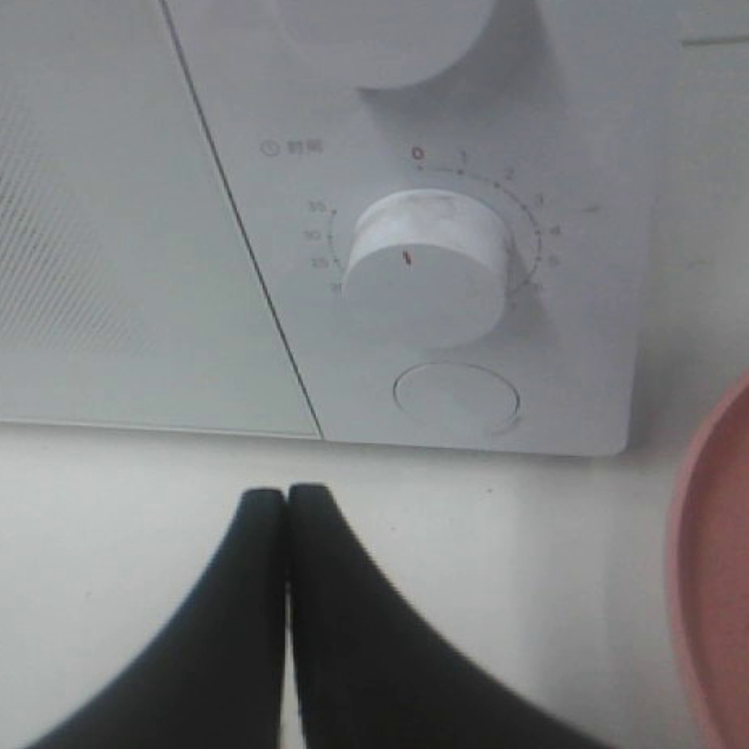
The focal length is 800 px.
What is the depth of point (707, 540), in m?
0.225
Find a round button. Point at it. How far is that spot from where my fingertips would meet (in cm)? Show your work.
Where the fingertips would meet: at (274, 543), depth ~ 12.0 cm
Round button: at (456, 398), depth ~ 23.4 cm
Ahead = object depth - fingertip depth = 23.4 - 12.0 = 11.4 cm
Right of the fingertips ~ 5.3 cm
Down from the fingertips ~ -1.3 cm
Distance = sqrt(ahead**2 + right**2 + down**2) = sqrt(11.4**2 + 5.3**2 + (-1.3)**2) = 12.6 cm
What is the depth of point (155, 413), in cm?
28.1
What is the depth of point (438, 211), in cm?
17.2
